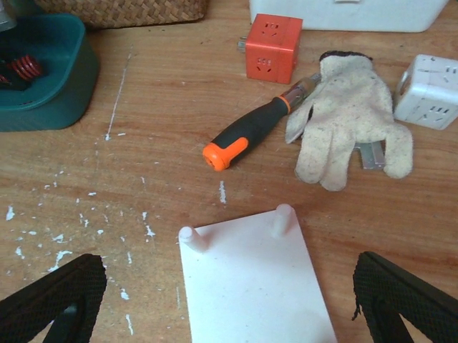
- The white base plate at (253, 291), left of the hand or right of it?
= right
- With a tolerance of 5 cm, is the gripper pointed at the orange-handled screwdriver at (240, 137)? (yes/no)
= yes
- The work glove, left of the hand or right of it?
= right
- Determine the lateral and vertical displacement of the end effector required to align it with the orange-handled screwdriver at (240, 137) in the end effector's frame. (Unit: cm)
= right by 1.0; down by 3.1
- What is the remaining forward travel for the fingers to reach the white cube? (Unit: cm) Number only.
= 22.0
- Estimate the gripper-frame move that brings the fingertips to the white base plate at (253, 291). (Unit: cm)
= right by 2.2; down by 13.9; forward by 10.4
